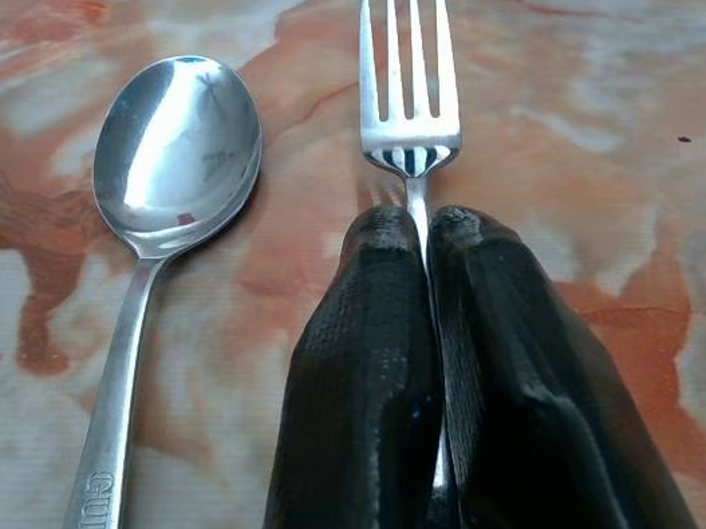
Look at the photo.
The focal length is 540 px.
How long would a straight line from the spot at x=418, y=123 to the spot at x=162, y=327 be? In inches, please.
~3.3 inches
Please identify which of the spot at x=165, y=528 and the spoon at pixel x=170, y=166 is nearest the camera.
The spot at x=165, y=528
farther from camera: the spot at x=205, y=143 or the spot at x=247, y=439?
The spot at x=205, y=143
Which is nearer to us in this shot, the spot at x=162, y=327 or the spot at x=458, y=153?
The spot at x=162, y=327
